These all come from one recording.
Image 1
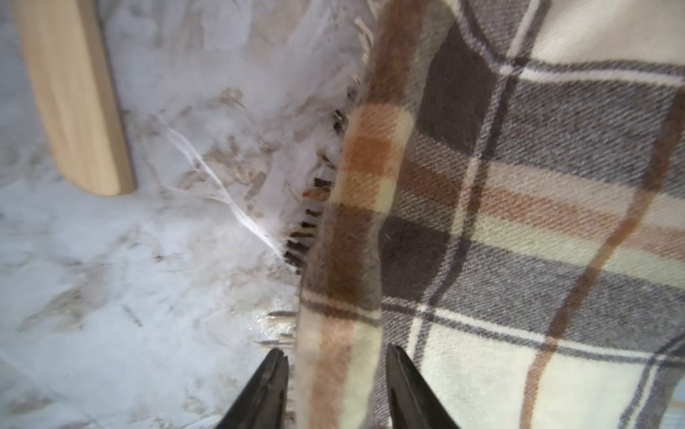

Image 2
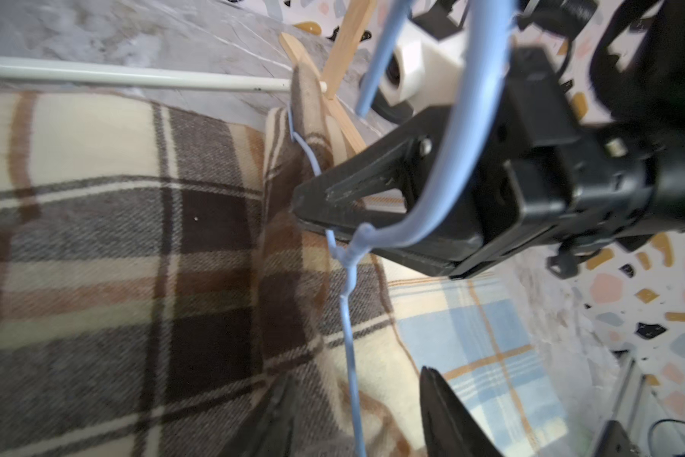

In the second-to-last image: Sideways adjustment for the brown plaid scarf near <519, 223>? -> Just about 9.6 cm right.
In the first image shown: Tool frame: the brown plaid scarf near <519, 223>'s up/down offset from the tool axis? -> Should be 3.1 cm up.
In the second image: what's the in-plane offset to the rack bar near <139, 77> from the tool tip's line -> Needs 19.8 cm left and 10.5 cm up to point at the rack bar near <139, 77>.
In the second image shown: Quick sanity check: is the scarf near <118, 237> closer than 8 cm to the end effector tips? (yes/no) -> no
